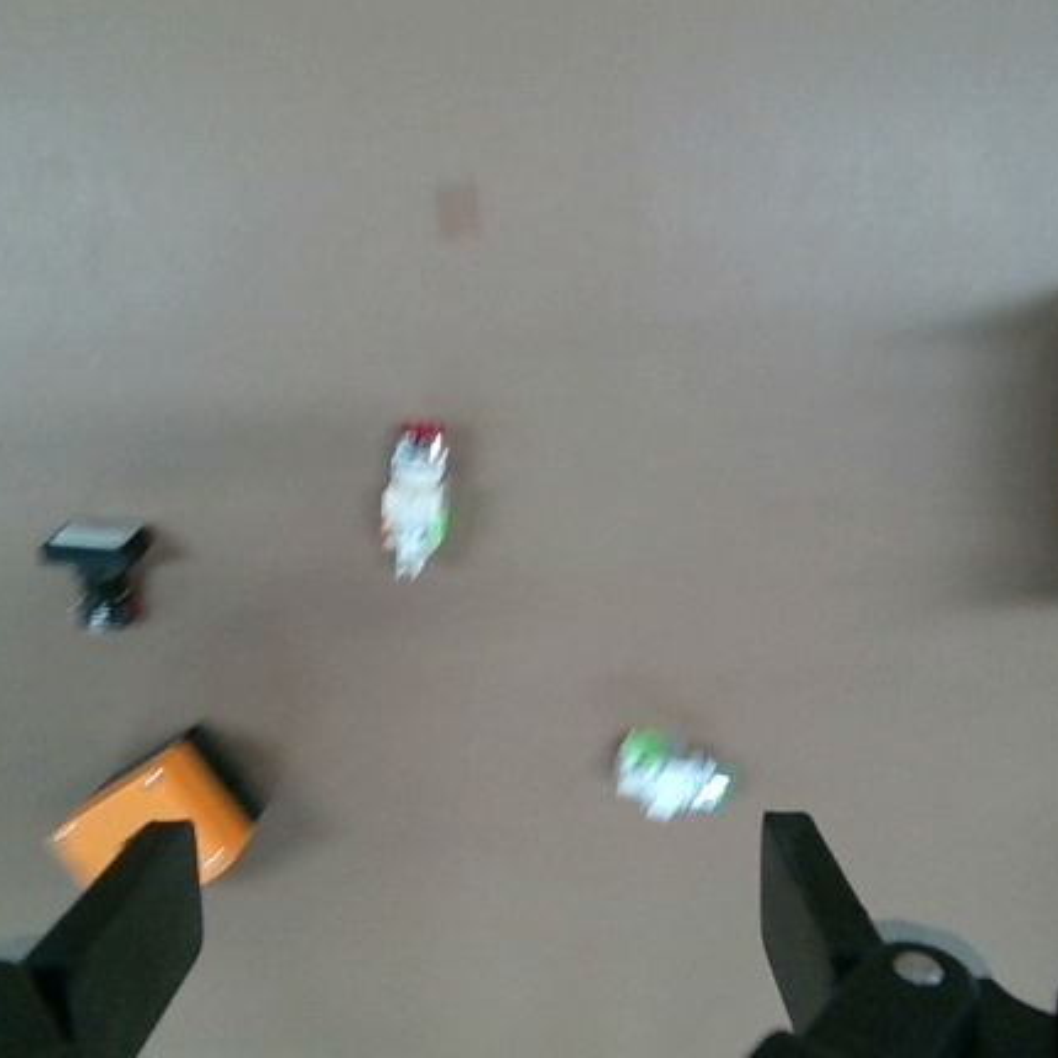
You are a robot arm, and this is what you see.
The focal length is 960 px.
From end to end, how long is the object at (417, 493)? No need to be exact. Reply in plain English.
My estimate is 9 centimeters.
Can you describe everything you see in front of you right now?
I'm looking at a plain greyish-beige surface with a few small objects spread over it, all slightly blurred. There are two crumpled-looking white items with coloured parts, a dark T-shaped object with a pale flat top, and an orange and black block-like object near my left finger. My two dark gripper fingers show at the bottom corners, and a dark shadow falls on the right side.
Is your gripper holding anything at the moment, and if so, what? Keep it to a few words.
Nothing; the gripper is open.
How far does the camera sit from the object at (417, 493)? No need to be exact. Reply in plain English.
Looks like 52 centimeters.
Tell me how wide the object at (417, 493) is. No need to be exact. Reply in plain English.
I'd estimate 4 centimeters.
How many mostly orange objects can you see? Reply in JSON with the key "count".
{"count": 1}
